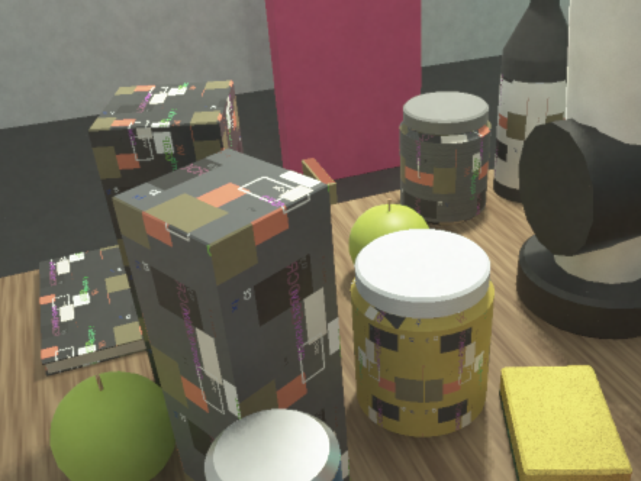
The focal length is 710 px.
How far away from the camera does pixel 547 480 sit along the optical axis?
1.280ft

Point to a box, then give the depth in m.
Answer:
(237, 299), 0.300 m

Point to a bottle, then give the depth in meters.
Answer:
(531, 80), 0.653 meters

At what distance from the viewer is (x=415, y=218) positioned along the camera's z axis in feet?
1.904

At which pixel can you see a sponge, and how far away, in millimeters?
(561, 435), 410 millimeters

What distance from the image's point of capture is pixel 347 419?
18.47 inches

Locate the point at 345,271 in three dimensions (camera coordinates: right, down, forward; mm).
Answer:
(23, 28, 628)

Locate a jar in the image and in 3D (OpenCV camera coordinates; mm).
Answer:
[444, 157], at (112, -74, 646)

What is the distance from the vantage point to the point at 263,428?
0.928ft

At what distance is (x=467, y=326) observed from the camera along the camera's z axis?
0.406m

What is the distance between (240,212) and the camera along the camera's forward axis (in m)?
0.302

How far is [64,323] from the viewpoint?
569mm

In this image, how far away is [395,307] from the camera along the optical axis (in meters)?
0.402

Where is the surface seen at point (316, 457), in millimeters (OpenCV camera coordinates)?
(-1, 83, 267)
